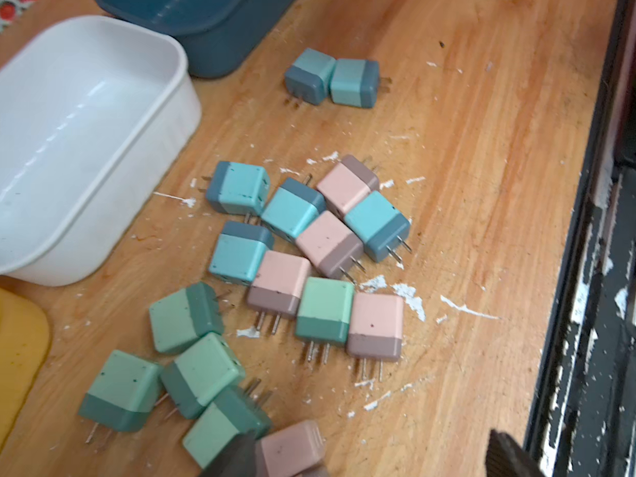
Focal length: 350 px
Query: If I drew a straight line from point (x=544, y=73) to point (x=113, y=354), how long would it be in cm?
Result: 48.3
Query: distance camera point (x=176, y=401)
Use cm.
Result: 26.1
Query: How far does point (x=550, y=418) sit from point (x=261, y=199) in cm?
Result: 29.6
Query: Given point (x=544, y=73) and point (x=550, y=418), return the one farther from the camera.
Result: point (x=544, y=73)
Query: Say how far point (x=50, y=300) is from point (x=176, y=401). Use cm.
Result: 16.6
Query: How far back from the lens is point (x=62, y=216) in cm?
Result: 37.2
